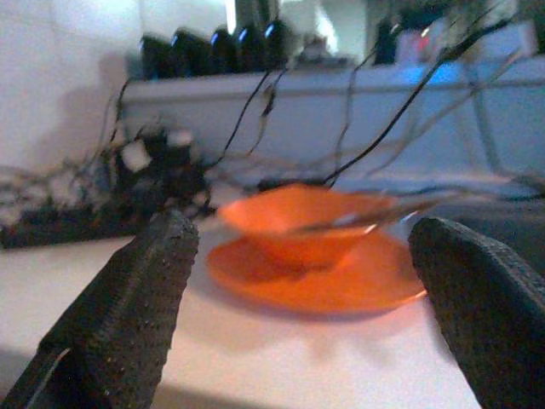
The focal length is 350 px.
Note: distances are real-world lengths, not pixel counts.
Query: how far apart point (142, 314) and point (83, 68)
Result: roughly 80.2 centimetres
Query: How far is point (279, 77) from me, looking through this camera?
Result: 65.4 centimetres.
Query: Using depth, how far is point (161, 192) from point (24, 204)?
Result: About 26.3 centimetres apart.
Query: Using depth, how far is point (443, 16) from point (279, 77)?
Result: ~30.0 centimetres
Query: Depth to point (520, 32), please.
Result: It's roughly 52.1 centimetres from the lens.
Query: Measured from the camera, is point (83, 68) farther than point (161, 192)?
Result: Yep
